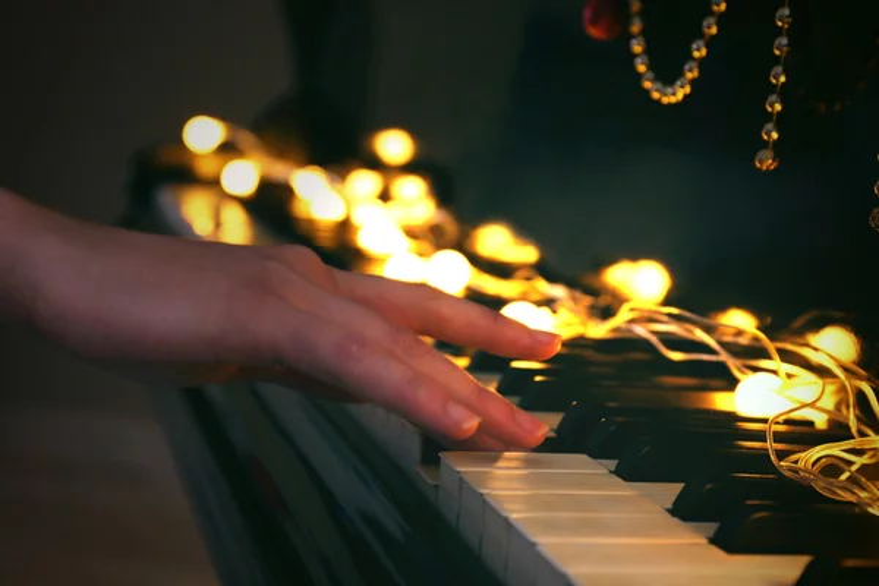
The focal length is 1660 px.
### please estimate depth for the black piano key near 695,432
roughly 20.8 in

